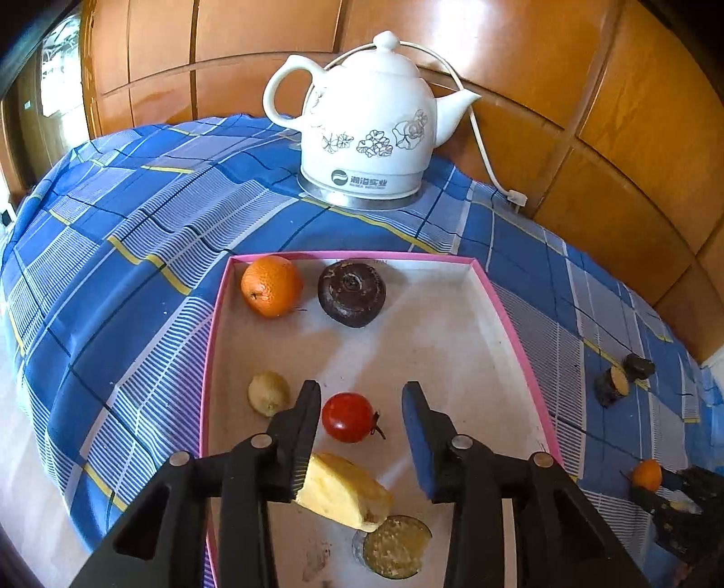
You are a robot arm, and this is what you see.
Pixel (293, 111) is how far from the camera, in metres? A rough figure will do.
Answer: 0.41 m from the camera.
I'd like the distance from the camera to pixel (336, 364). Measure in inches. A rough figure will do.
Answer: Depth: 7 in.
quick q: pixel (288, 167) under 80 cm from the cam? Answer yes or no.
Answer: yes
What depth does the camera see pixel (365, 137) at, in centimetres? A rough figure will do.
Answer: I'd say 22 cm.
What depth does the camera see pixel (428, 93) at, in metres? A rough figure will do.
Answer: Its depth is about 0.21 m.
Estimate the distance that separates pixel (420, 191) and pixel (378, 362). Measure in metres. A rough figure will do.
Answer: About 0.25 m, straight-line.
